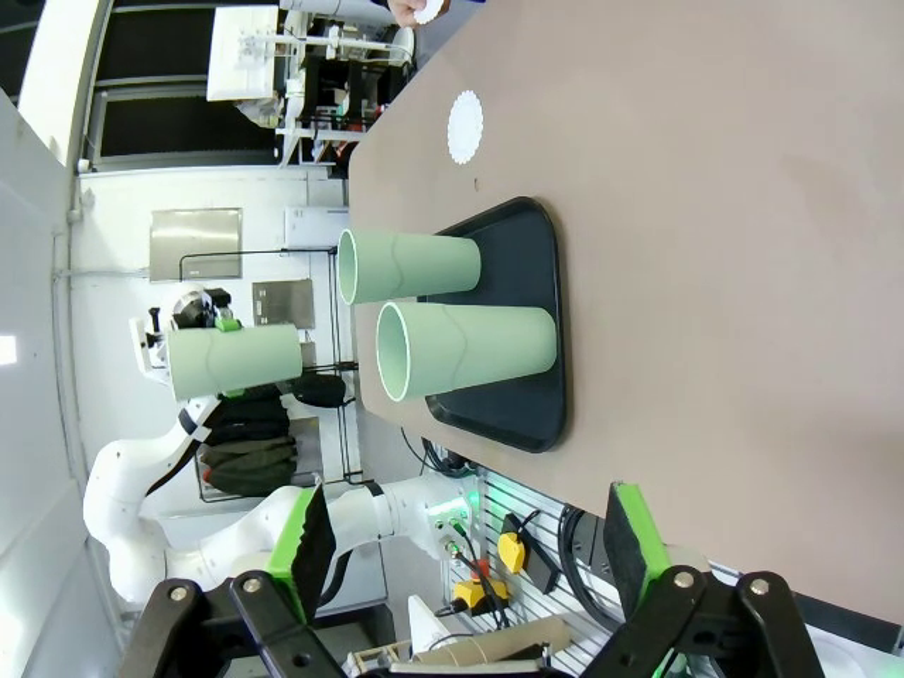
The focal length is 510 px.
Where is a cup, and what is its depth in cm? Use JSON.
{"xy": [434, 346], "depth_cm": 41.6}
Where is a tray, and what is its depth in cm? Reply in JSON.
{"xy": [519, 413], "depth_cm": 55.8}
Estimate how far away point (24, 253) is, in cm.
240.2
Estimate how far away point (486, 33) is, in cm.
54.4
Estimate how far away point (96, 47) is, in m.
3.07
